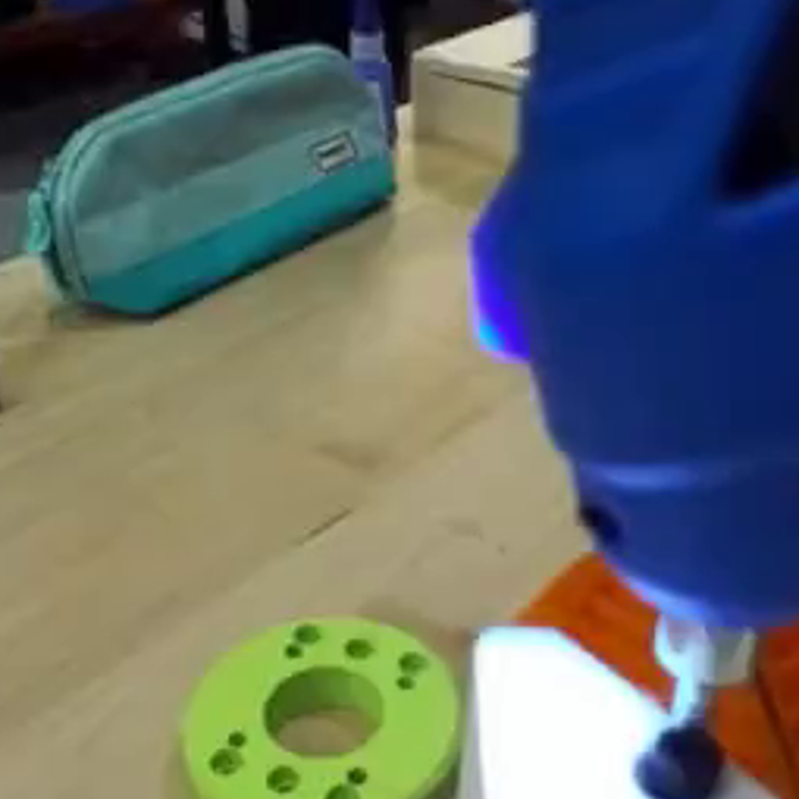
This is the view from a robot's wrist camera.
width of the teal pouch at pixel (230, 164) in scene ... 0.102 m
